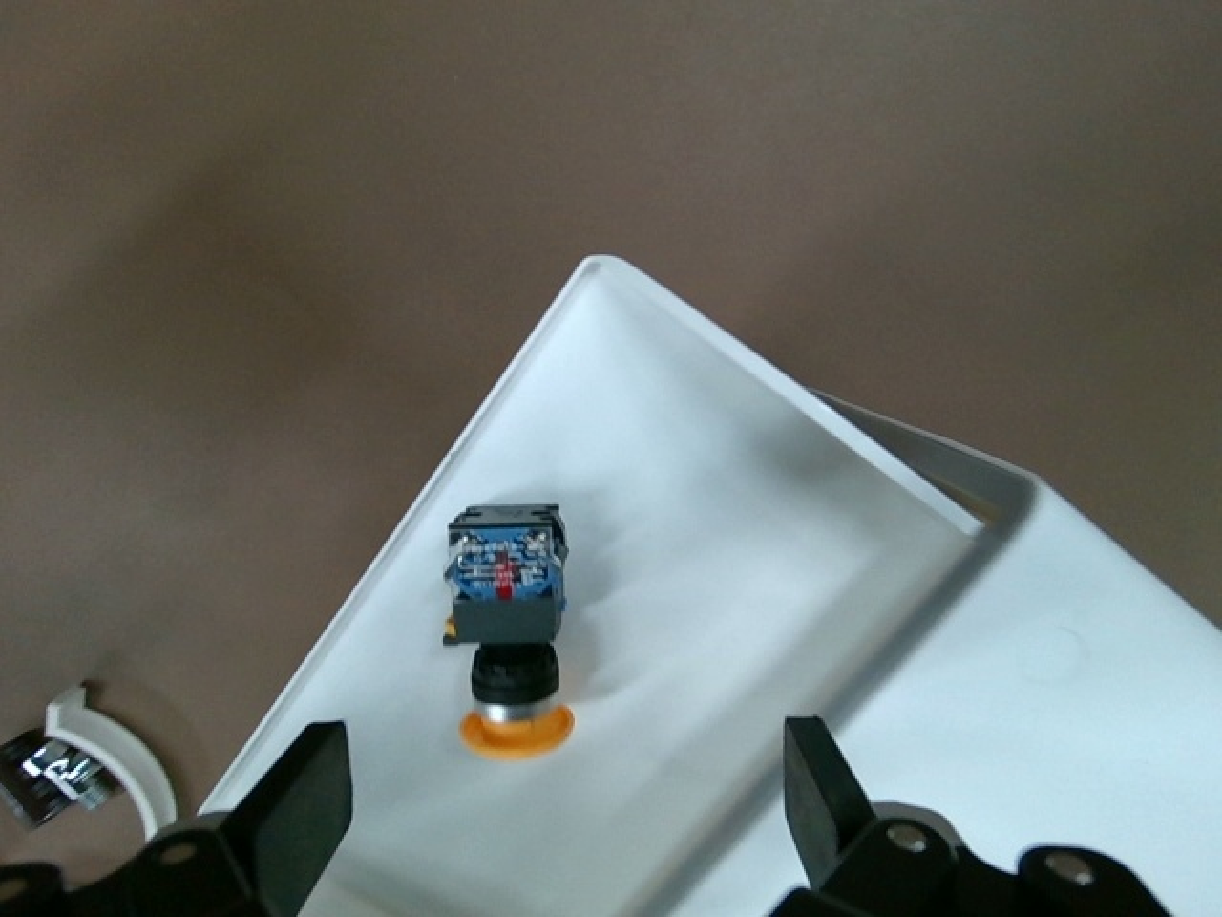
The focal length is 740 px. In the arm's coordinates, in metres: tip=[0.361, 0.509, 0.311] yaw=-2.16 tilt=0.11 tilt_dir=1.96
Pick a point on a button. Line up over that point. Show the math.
Button: at (508, 621)
Spot straight below the gripper: (604, 550)
Error right in the image ≈ -0.032 m
Error up in the image ≈ -0.015 m
Image right, in the arm's axes = (cos(yaw), sin(yaw)) = (cos(-2.16), sin(-2.16)) = (-0.556, -0.831)
Image up, in the arm's axes = (-sin(yaw), cos(yaw)) = (0.831, -0.556)
Move = error right × image right + error up × image up = -0.032 × (-0.556, -0.831) + (-0.015) × (0.831, -0.556) = (0.005, 0.035) m
Target = tip + move = (0.361, 0.509) + (0.005, 0.035) = (0.366, 0.544) m
Length of the move = √(0.005² + 0.035²) = 0.035 m
Lined up already (within 0.02 m)? 0.035 ≥ 0.02, so no
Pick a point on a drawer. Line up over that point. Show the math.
Drawer: at (745, 497)
Spot straight below the gripper: (604, 550)
Error right in the image ≈ 0.053 m
Error up in the image ≈ 0.022 m
Image right, in the arm's axes = (cos(yaw), sin(yaw)) = (cos(-2.16), sin(-2.16)) = (-0.556, -0.831)
Image up, in the arm's axes = (-sin(yaw), cos(yaw)) = (0.831, -0.556)
Move = error right × image right + error up × image up = 0.053 × (-0.556, -0.831) + 0.022 × (0.831, -0.556) = (-0.011, -0.056) m
Target = tip + move = (0.361, 0.509) + (-0.011, -0.056) = (0.350, 0.453) m
Length of the move = √((-0.011)² + (-0.056)²) = 0.057 m
Lined up already (within 0.02 m)? 0.057 ≥ 0.02, so no
